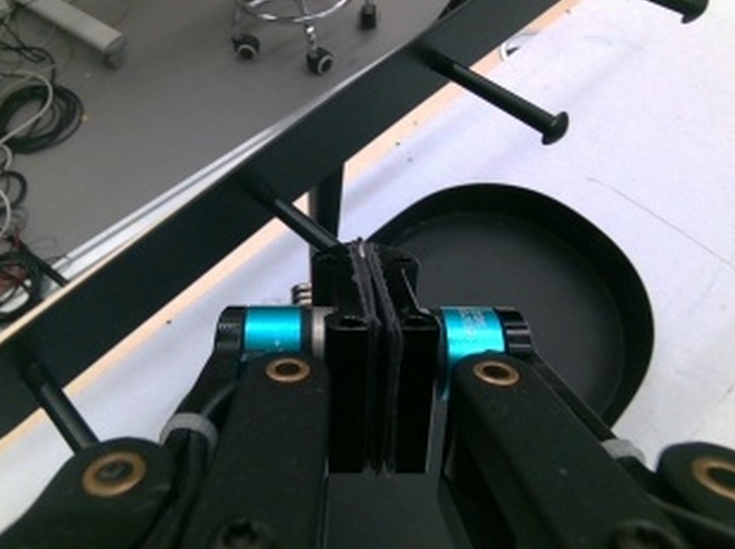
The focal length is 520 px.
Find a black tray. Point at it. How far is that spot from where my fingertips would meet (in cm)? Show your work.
Where the fingertips would meet: at (353, 298), depth ≈ 11.4 cm
Black tray: at (510, 250), depth ≈ 31.9 cm
Ahead = object depth - fingertip depth = 31.9 - 11.4 = 20.5 cm
Right of the fingertips ≈ 11.5 cm
Down from the fingertips ≈ -1.6 cm
Distance = √(ahead² + right² + down²) = √(20.5² + 11.5² + (-1.6)²) = 23.6 cm
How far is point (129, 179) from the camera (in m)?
1.19
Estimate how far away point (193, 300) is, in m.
0.32
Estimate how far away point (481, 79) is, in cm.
13.9
